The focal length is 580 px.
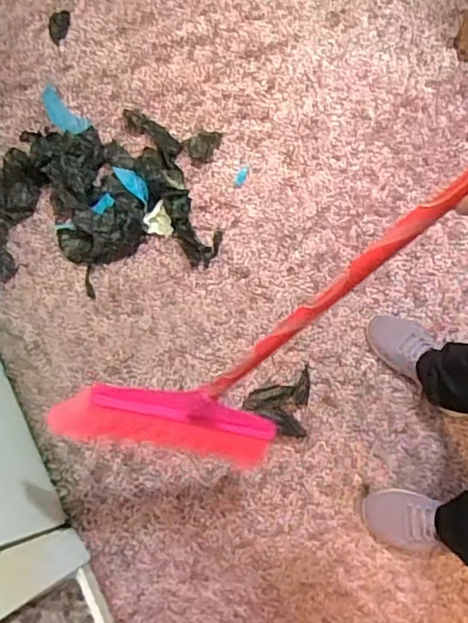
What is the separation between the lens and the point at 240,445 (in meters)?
0.85

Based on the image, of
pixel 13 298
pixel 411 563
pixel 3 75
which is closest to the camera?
pixel 411 563

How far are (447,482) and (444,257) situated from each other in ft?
1.42

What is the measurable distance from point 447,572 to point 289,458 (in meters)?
0.33

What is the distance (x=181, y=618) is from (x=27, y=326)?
58.5cm

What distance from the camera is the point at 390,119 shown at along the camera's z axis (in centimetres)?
123.7

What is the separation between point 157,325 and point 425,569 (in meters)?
0.64

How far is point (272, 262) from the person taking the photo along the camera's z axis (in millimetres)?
1158

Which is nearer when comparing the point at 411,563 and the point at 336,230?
the point at 411,563

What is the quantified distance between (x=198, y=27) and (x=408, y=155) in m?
0.55

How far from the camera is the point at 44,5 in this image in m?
1.30

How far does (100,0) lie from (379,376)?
3.417 ft

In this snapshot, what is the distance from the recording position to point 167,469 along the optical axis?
1.06 meters

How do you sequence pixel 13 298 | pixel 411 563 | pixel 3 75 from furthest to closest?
1. pixel 3 75
2. pixel 13 298
3. pixel 411 563

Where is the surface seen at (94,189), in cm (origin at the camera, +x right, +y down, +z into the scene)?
(-28.0, -24.6, 117.0)

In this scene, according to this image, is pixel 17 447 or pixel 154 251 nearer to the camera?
pixel 17 447

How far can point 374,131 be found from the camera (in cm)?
123.0

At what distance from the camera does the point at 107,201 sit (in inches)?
45.64

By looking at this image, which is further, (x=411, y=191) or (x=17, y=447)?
(x=411, y=191)

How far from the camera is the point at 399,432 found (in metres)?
1.07

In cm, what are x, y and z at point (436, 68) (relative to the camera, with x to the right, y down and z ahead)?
(45.3, -54.4, 126.4)

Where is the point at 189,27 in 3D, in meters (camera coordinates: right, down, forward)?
(-0.101, -0.641, 1.288)

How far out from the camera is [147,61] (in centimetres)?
126.7
